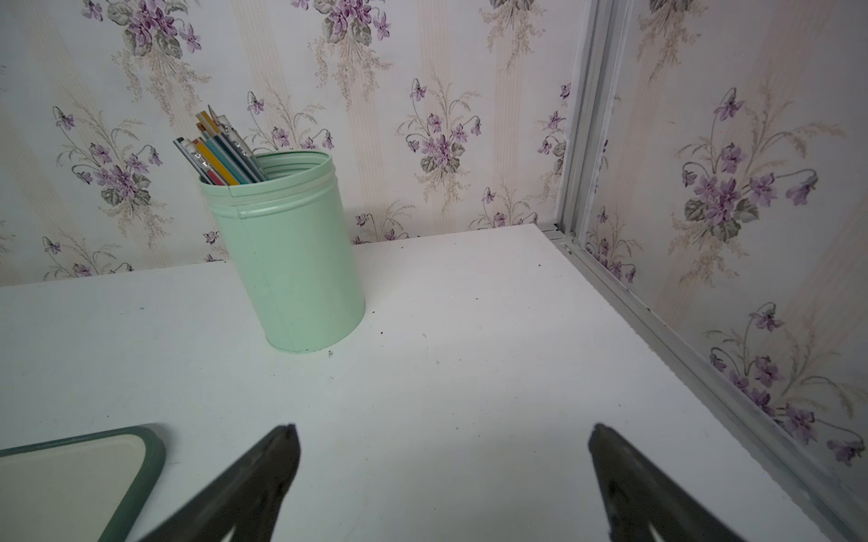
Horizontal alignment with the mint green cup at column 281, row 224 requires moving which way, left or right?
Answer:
left
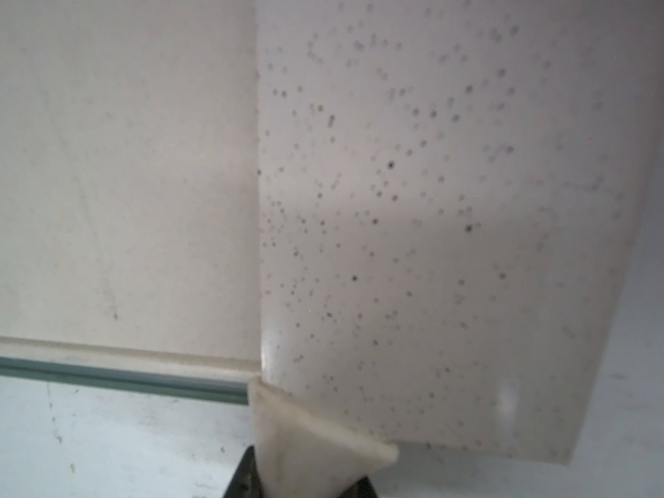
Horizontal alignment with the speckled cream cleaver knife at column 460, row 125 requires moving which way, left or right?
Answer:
right
